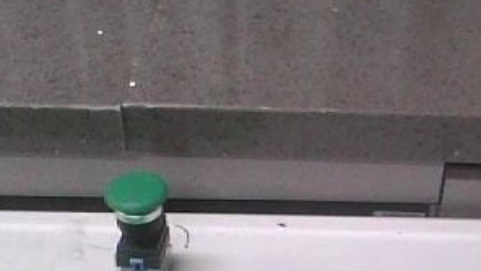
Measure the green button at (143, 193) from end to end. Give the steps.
Real size ≈ 3.6 cm
Opposite edges: (106, 193), (166, 193)
Size in the image = 166 - 106 = 60 px
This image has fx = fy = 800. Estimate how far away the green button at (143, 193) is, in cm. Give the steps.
Depth = focal length × real size / size in the image = 800 × 3.6 / 60 = 48.0 cm
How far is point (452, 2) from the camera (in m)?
0.691
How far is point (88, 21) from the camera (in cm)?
63.8
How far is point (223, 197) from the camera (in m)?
0.593
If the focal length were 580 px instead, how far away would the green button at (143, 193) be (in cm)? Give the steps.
Depth = focal length × real size / size in the image = 580 × 3.6 / 60 = 34.8 cm
